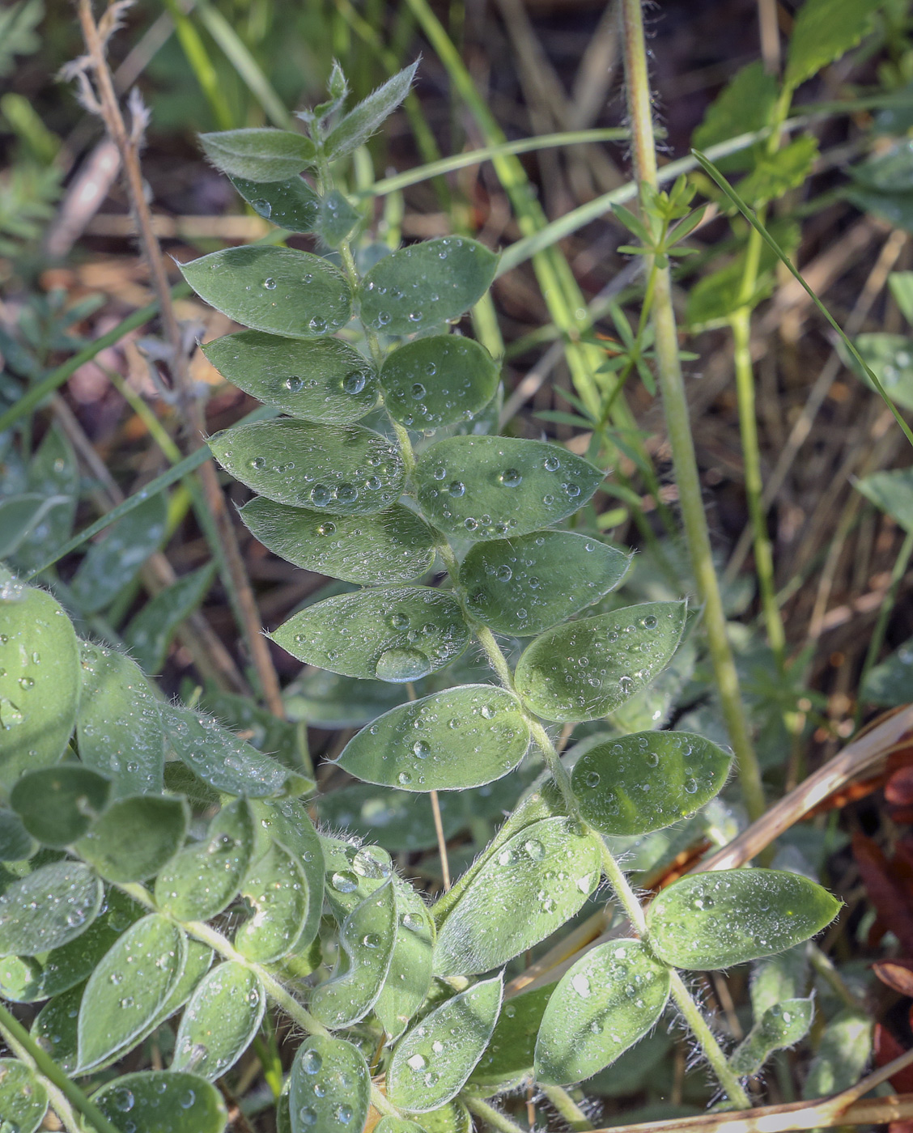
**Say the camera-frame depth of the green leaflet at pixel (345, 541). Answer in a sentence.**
The green leaflet at pixel (345, 541) is at a depth of 12.6 cm.

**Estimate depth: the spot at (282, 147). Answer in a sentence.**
The camera sees the spot at (282, 147) at a depth of 11.8 cm.

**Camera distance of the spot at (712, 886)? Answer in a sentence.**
Measured from the camera, the spot at (712, 886) is 12.5 cm away.

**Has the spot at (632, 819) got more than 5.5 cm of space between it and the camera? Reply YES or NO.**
YES

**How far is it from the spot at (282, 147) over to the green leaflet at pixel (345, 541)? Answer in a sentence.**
distance from the spot at (282, 147) to the green leaflet at pixel (345, 541) is roughly 3.5 cm

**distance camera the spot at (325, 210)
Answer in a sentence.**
Relative to the camera, the spot at (325, 210) sits at a depth of 11.9 cm.

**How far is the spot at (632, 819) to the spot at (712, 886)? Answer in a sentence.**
The segment joining the spot at (632, 819) and the spot at (712, 886) has a length of 1.0 cm.

